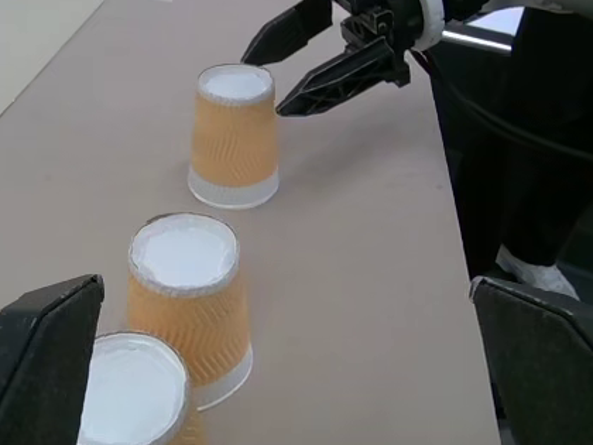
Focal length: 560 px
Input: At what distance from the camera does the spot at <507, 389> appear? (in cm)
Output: That's 9.4 cm.
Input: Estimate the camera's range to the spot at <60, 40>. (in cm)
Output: That's 58.8 cm.
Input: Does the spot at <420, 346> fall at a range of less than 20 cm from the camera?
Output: No
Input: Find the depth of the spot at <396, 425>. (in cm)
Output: It's 28.5 cm away.
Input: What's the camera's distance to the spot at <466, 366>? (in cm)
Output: 32.0 cm from the camera.
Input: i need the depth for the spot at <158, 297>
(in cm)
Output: About 23.7 cm from the camera.
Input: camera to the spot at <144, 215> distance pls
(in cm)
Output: Its depth is about 38.8 cm.
